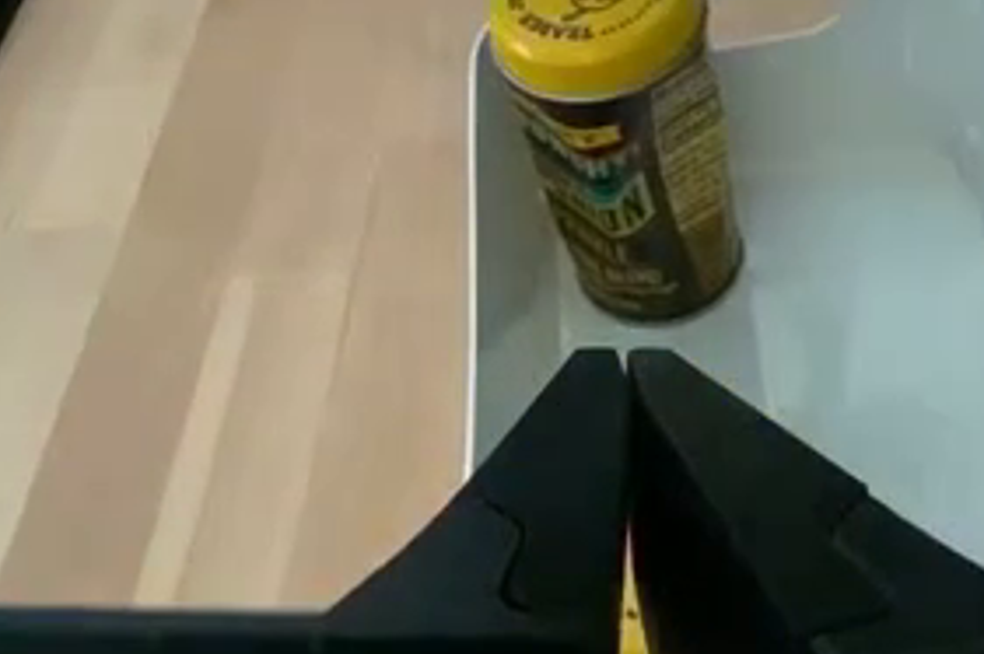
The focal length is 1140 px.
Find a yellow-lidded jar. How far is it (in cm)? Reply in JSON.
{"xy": [597, 1], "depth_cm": 25.6}
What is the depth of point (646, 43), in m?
0.250
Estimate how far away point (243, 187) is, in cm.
40.8
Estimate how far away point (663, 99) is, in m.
0.264
